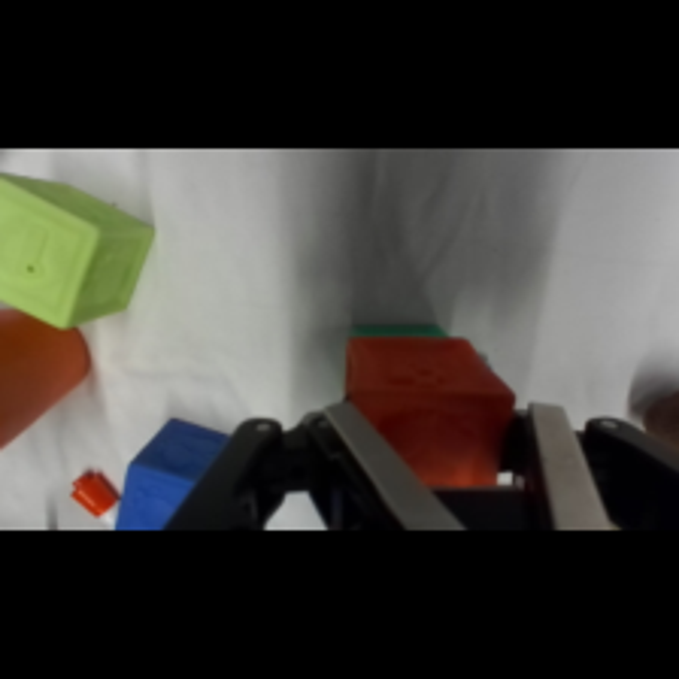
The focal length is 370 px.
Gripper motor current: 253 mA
Give the depth of the green cube located at [398, 325] relative to the camera. Report lengths in centimetres. Just the number.
=> 22.2
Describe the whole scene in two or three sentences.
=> A black and grey gripper reaches in from the bottom, with a red block between its fingers and a green object partly hidden behind the block. To the left, a yellow-green block, an orange-red object, a blue block and a small orange-red piece rest on a white, cloth-like surface. Part of a dark reddish-brown object shows at the right edge.
How far back from the lens is the yellow-green block located at [68, 250], in centimetres? Just the number.
=> 16.7
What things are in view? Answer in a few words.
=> Colourful blocks, orange-red objects, a gripper, white cloth
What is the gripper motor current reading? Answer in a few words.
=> 253 mA
Of the spot at [53, 501] and the spot at [19, 201], which sits deeper in the scene?
=> spot at [53, 501]
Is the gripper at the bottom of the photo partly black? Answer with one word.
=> Yes
Pick the nearer of the point located at [425, 398] and the spot at [140, 392].
=> point located at [425, 398]
